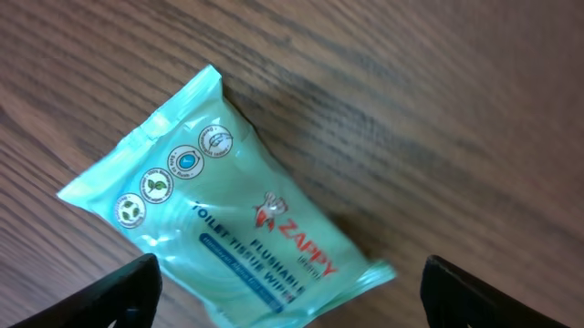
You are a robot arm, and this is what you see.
How does the arm need to move the fingertips, in the gripper frame, to reach the green packet at <189, 187>?
4.1 cm to the left, then 1.1 cm up, then 3.5 cm forward.
